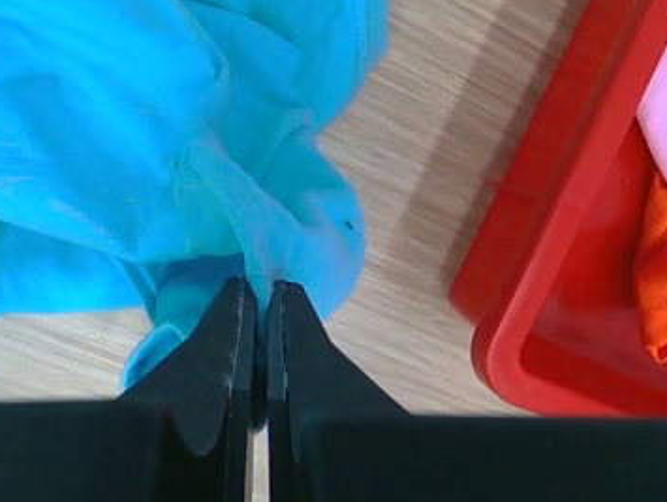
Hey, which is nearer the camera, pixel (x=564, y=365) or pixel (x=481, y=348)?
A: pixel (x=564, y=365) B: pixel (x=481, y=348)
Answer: B
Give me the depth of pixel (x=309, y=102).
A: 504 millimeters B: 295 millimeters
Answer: B
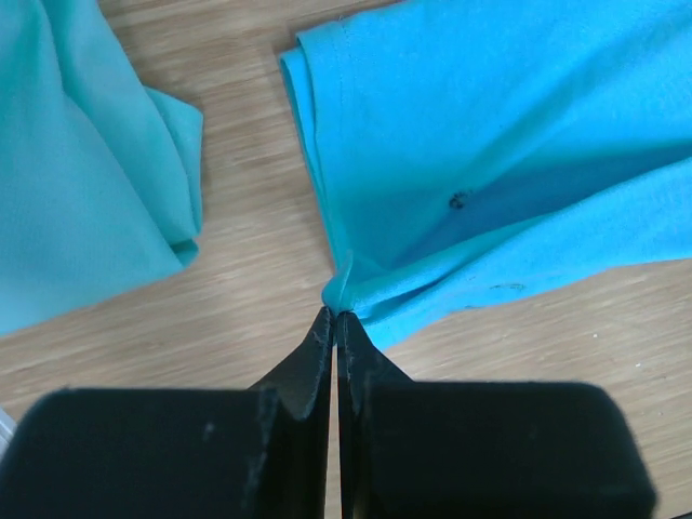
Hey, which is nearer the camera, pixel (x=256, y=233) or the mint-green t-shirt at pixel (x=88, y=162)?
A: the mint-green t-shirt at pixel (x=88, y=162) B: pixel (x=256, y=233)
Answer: A
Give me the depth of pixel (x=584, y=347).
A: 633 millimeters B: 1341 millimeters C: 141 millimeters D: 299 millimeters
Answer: D
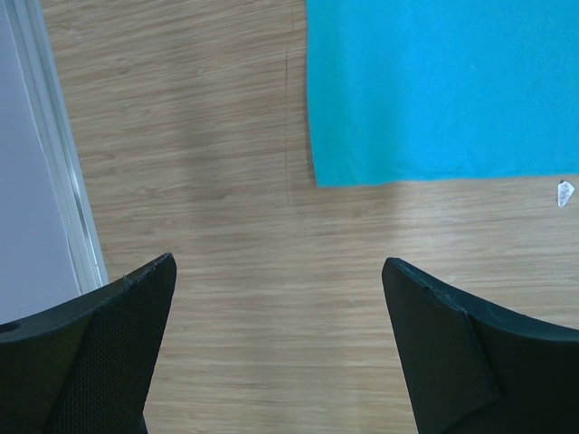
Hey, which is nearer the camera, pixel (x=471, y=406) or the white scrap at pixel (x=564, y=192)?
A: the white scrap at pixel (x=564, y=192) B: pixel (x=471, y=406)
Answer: B
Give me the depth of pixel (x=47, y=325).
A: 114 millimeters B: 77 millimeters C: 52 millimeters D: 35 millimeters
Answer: B
